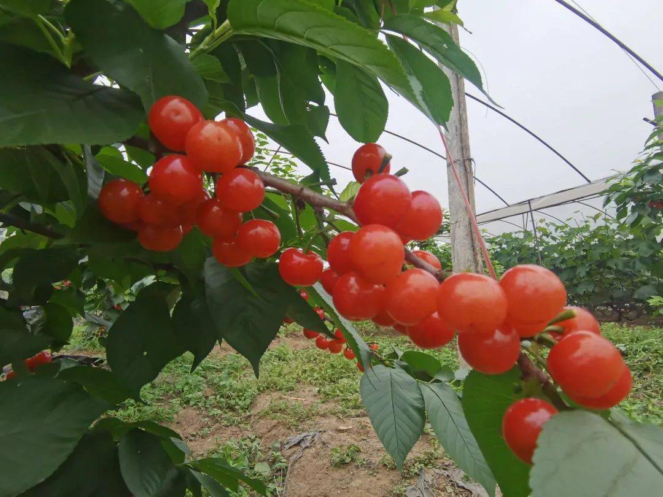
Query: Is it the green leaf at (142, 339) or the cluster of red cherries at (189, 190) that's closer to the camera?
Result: the cluster of red cherries
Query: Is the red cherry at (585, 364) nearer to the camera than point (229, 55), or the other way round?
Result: the red cherry at (585, 364)
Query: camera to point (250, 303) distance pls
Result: 27.5 centimeters
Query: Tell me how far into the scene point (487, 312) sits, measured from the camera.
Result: 15.4 centimeters
